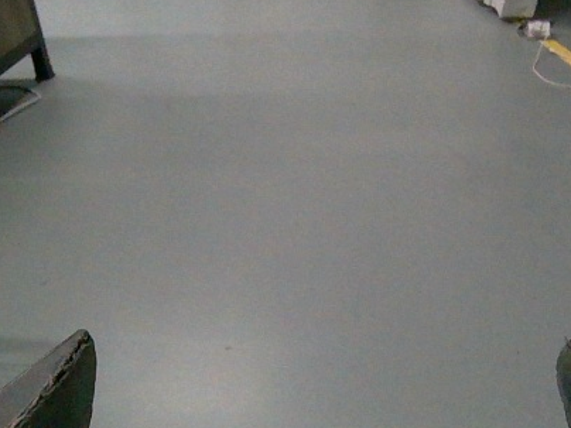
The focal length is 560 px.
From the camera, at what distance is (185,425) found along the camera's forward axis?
28.36 inches

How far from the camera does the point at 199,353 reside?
826 millimetres

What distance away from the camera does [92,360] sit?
0.096 m

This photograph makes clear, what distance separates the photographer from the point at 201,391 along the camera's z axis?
30.14 inches

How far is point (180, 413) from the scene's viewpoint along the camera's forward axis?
73.7 cm
